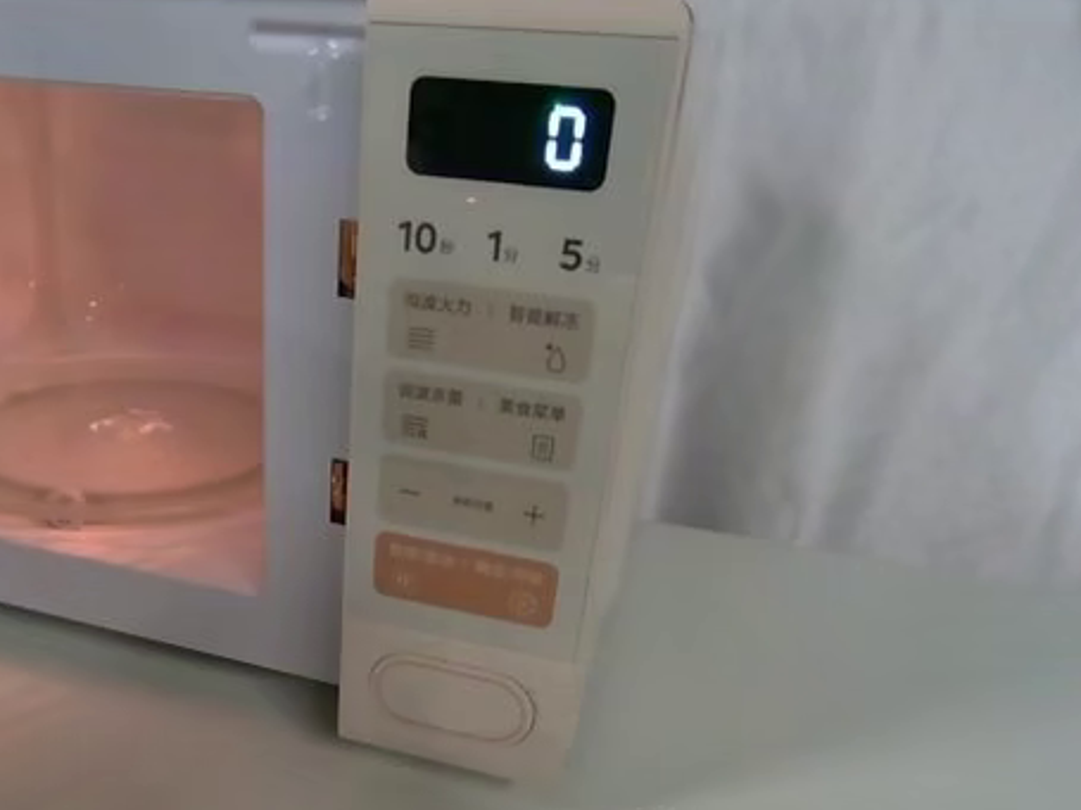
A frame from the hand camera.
Prompt: What is the real-world size of the pill-shaped button at its longest (inches)? Leave out the unit.
Response: 2.3

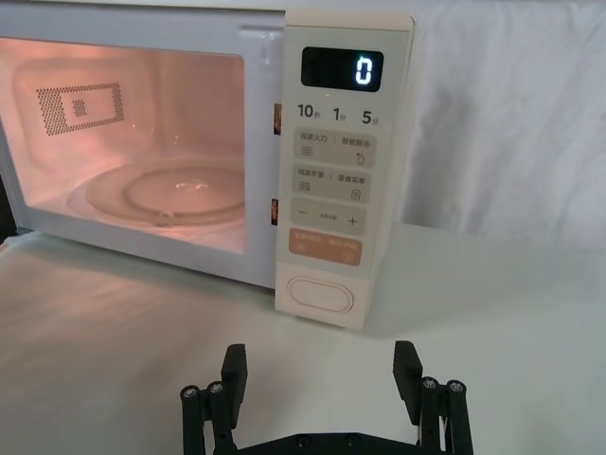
Prompt: What is the real-world size of the button at its longest (inches)? Leave out the unit.
Response: 2.2

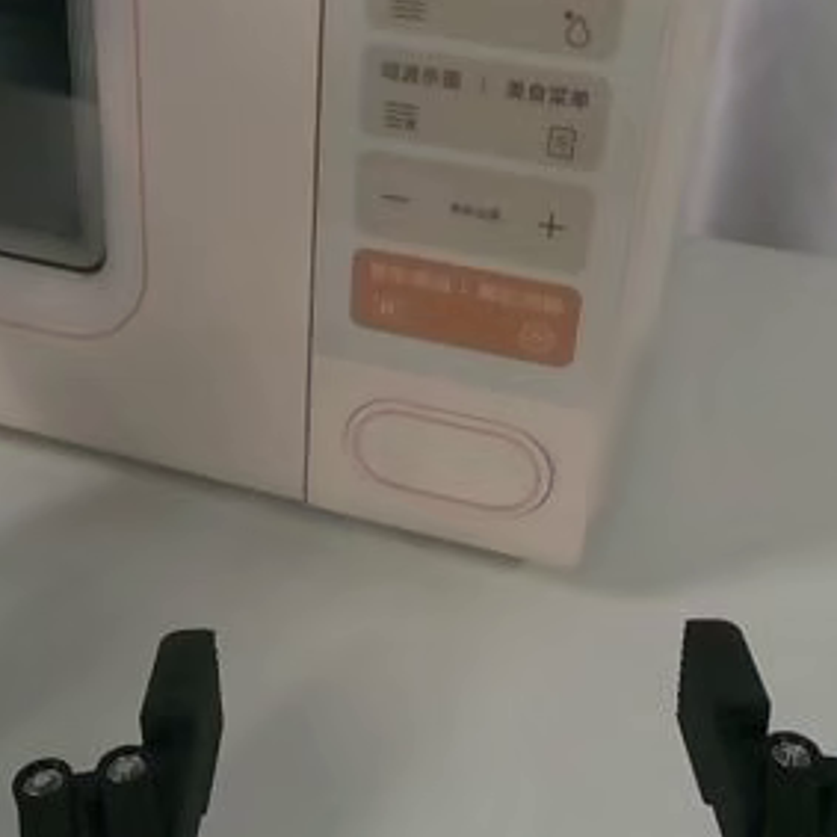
Prompt: What is the real-world size of the orange rectangular key at its longest (inches)? Leave out the unit.
Response: 2.3

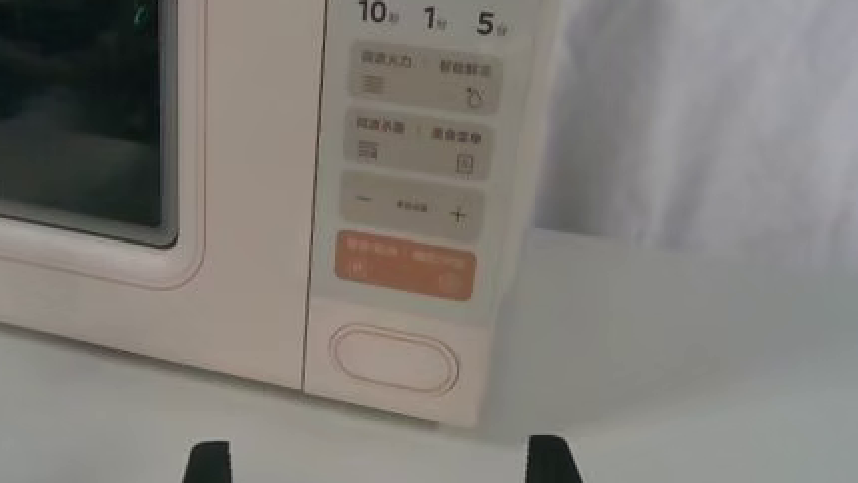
Prompt: What is the real-world size of the orange key at its longest (inches)? Leave out the unit.
Response: 2.3

